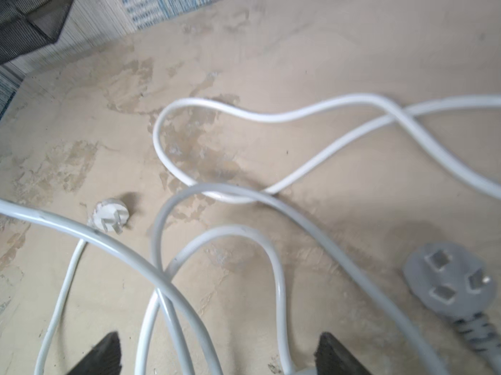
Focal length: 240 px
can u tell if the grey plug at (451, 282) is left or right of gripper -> Going by the photo, right.
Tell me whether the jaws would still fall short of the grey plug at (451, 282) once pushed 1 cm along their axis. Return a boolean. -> True
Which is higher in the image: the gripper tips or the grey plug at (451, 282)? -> In the image, the grey plug at (451, 282) appears higher than the gripper tips.
